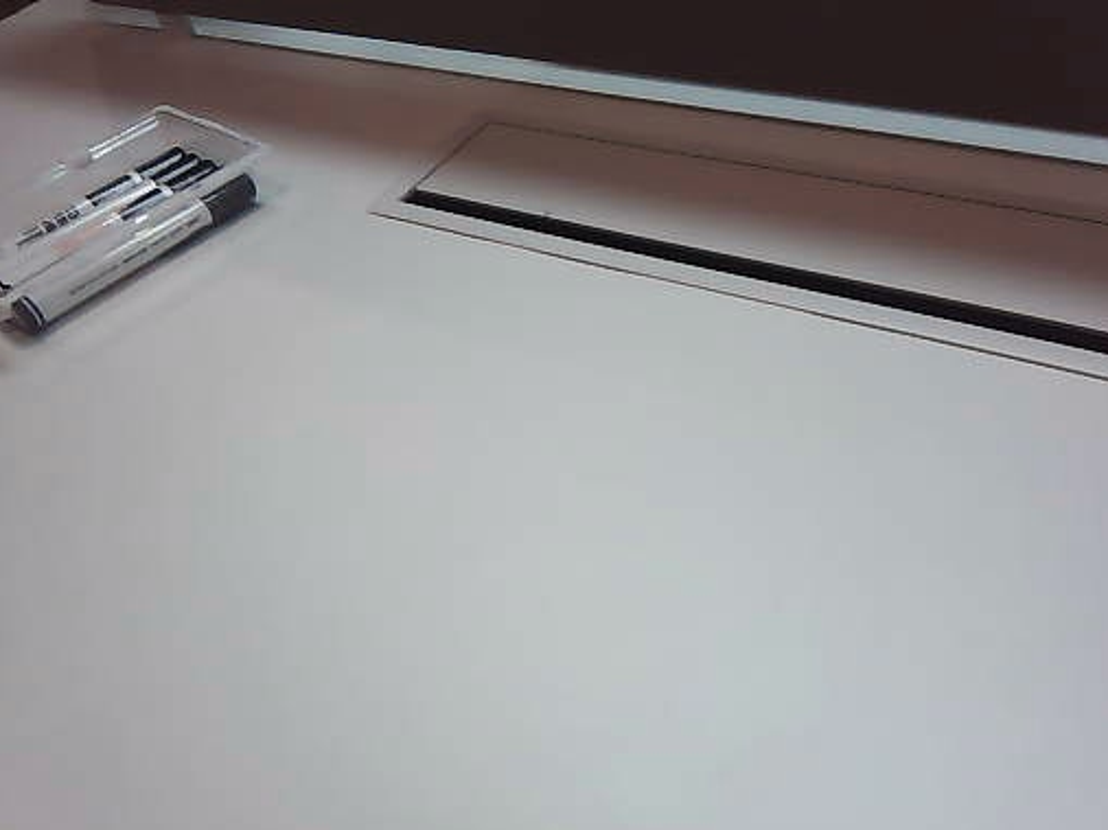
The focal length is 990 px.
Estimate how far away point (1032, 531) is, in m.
0.348
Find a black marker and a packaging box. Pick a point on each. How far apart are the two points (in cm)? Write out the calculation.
Black marker: pixel (136, 250), depth ≈ 52.3 cm
Packaging box: pixel (82, 200), depth ≈ 56.1 cm
Offset in the image plane ≈ 6.0 cm
Depth offset = 56.1 − 52.3 = 3.8 cm
Distance = √(offset in the image plane² + depth offset²) = √(6.0² + 3.8²) = 7.1 cm
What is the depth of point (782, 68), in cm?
52.9
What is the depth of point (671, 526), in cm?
36.9
